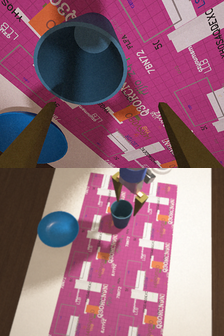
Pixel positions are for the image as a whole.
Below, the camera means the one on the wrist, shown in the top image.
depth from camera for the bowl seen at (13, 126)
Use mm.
311

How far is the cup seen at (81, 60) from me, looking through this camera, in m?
0.203

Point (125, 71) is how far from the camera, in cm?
13.5

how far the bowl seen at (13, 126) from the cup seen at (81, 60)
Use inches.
8.6

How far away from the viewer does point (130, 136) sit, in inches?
12.8

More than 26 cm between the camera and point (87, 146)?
yes

